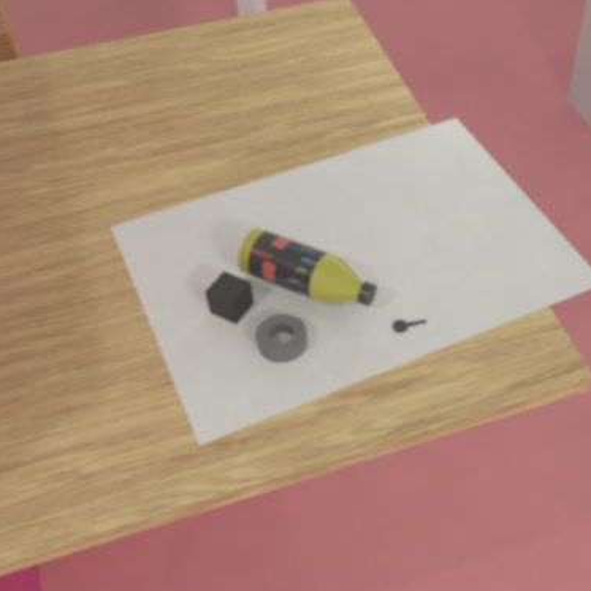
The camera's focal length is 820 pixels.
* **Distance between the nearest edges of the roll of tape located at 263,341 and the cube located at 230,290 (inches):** 1.4
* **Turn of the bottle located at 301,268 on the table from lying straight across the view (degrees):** 31
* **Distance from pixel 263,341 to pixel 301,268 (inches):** 4.1
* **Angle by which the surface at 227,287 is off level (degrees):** 0
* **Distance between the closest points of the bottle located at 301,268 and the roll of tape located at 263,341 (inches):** 1.3
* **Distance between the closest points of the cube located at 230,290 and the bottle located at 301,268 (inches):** 0.9
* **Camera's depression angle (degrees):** 48
